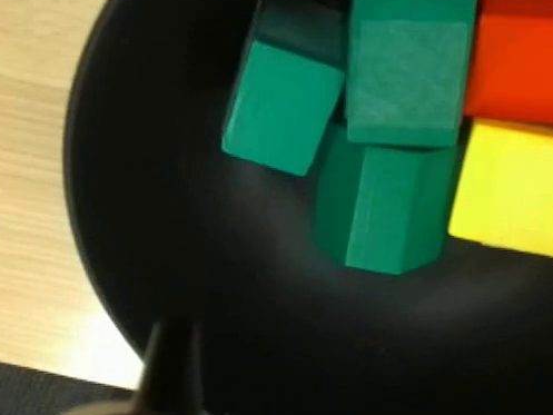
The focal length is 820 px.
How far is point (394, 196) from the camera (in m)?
0.212
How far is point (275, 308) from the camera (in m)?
0.252
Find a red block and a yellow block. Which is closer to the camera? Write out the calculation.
Red block: pixel (550, 35), depth: about 18.6 cm
Yellow block: pixel (541, 190), depth: about 20.8 cm
Depths: 18.6 < 20.8
Answer: red block
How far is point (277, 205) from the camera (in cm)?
25.4
